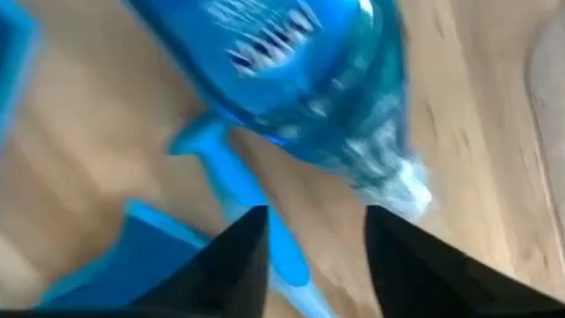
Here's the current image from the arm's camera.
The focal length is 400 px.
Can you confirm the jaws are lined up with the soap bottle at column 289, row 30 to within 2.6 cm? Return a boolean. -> false
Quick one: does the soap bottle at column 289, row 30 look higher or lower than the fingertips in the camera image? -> higher
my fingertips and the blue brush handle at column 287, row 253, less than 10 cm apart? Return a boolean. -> true
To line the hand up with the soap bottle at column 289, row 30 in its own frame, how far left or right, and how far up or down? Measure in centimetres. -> left 0.9; up 4.9
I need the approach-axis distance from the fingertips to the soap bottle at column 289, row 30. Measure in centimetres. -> 1.8
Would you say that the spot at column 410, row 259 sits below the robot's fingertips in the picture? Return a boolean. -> true
